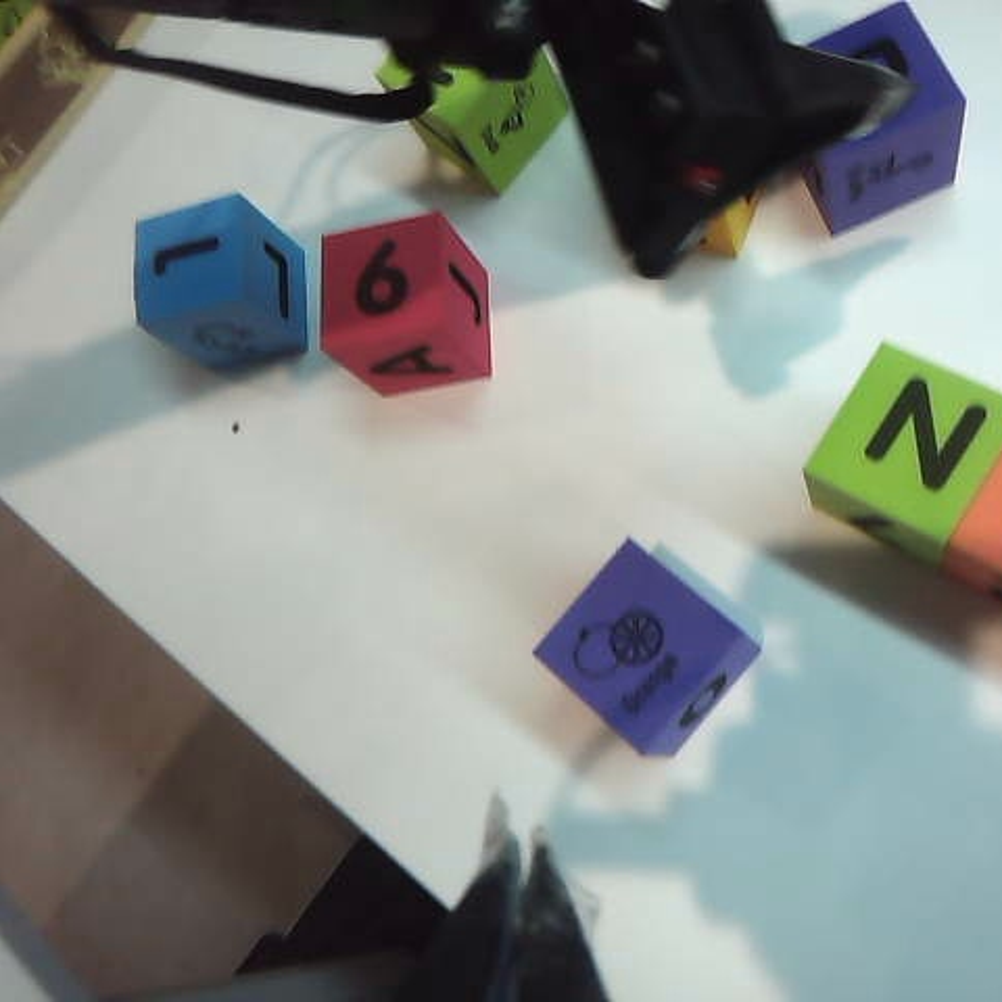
Sweeping your eyes right to left across the picture, which one do you see second, the green block at (898, 468) or the purple cube at (648, 648)?
The purple cube.
Which way, rightward or leftward in the camera's view, must the purple cube at (648, 648) be slid to knock into the green block at (898, 468)?
Rightward.
